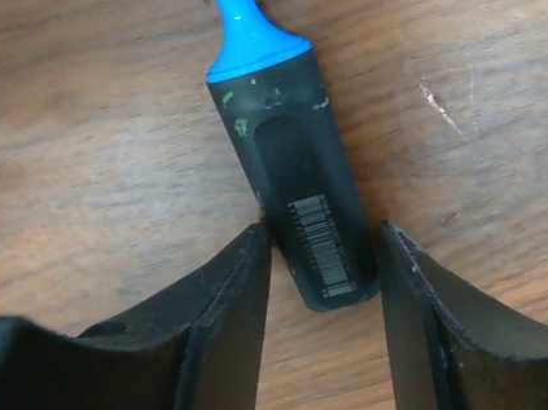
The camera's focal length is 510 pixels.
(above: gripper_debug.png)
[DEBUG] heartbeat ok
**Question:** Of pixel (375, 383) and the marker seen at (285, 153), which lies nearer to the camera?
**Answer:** marker seen at (285, 153)

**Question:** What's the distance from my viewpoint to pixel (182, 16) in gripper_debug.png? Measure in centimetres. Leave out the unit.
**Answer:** 13.1

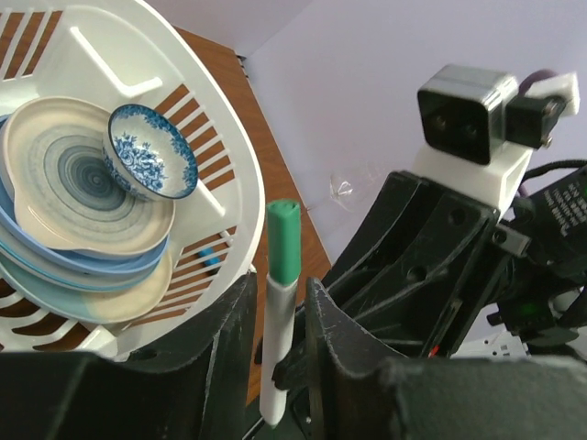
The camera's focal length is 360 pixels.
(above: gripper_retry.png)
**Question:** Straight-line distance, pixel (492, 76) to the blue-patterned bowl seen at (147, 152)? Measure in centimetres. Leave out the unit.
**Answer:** 39.7

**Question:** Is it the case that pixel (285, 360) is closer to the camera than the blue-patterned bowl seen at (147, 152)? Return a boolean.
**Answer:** True

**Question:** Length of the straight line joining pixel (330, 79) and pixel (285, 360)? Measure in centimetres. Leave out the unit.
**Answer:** 82.3

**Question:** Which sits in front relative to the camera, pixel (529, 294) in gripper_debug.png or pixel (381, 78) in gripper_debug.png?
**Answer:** pixel (381, 78) in gripper_debug.png

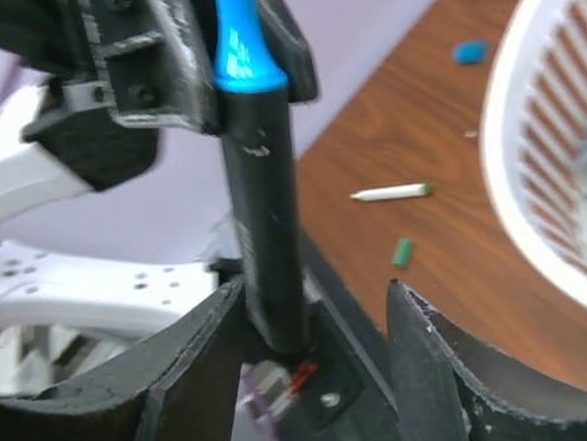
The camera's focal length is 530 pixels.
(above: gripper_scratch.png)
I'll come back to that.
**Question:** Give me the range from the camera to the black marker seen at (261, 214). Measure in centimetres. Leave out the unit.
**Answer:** 12.8

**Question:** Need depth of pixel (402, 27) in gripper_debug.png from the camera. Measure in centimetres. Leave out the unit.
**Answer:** 12.4

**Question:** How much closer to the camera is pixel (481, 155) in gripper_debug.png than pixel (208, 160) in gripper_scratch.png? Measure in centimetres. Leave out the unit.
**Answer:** 62.7

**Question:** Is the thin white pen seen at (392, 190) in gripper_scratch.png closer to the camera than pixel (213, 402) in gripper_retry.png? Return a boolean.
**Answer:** False

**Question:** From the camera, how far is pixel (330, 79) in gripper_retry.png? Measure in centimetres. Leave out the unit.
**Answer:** 86.9

